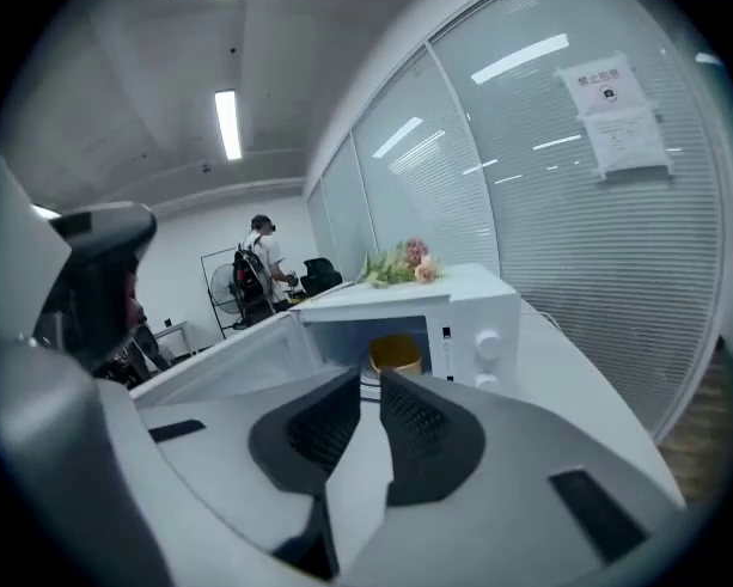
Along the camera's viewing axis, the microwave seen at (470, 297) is 21.8 cm out.
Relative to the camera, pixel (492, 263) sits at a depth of 81.8 cm.
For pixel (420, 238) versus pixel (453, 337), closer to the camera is pixel (453, 337).
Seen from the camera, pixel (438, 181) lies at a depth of 91.2 cm.
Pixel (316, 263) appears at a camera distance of 166.9 cm.
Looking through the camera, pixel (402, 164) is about 108.7 cm away.
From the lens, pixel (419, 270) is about 34.1 cm away.
